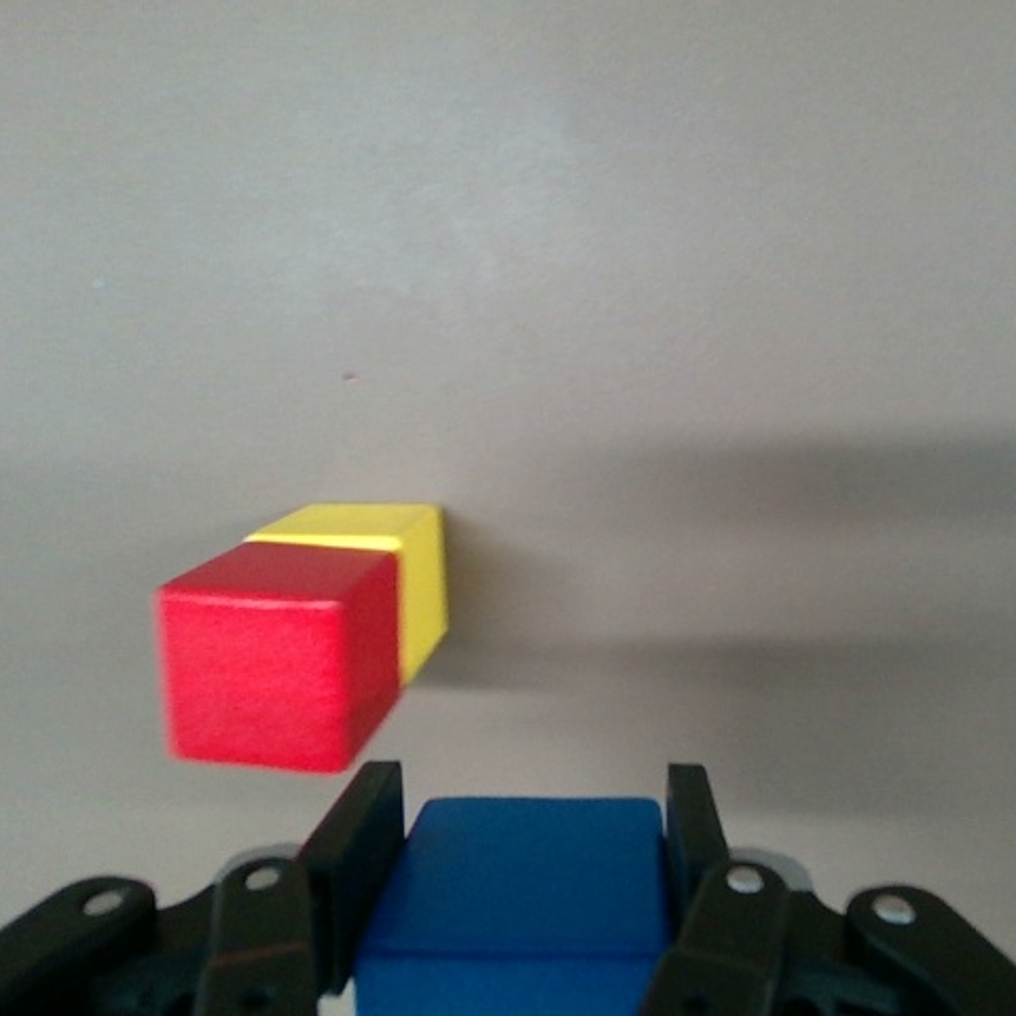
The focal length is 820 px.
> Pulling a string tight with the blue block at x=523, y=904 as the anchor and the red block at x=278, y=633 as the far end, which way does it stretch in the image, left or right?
left
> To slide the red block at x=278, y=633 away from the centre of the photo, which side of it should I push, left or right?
right
